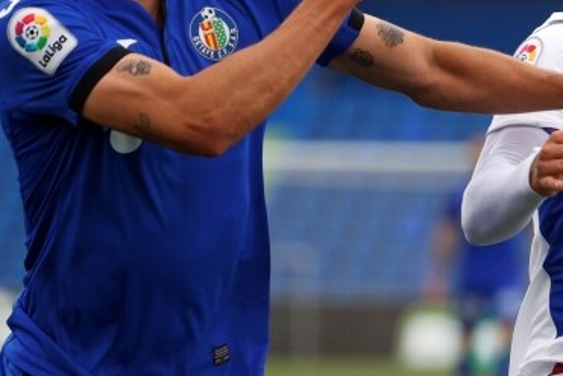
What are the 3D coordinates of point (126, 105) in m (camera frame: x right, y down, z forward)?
(-0.35, -0.19, 10.67)

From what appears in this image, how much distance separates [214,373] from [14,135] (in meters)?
0.75

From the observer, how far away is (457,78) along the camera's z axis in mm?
11859

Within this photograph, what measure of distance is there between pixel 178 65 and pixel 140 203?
1.35ft

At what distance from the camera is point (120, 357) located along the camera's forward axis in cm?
1111

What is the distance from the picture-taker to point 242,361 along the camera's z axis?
37.5ft

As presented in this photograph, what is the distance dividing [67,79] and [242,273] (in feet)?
2.67

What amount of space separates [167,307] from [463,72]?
47.5 inches

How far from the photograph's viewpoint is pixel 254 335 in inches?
453

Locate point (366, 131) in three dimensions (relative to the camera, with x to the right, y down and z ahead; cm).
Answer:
(113, -76, 6271)

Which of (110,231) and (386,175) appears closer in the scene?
(110,231)

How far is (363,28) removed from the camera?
11.9m

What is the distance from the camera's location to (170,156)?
11.1 meters

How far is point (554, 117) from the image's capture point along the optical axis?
1255 centimetres

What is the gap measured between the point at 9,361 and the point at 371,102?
173 ft

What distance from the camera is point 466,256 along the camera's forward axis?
39.6 metres

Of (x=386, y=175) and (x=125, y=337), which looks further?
(x=386, y=175)

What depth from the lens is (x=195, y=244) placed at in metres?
11.0

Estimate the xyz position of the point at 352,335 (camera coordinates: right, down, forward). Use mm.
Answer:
(854, 1772, 56505)

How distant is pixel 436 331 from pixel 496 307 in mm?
15897
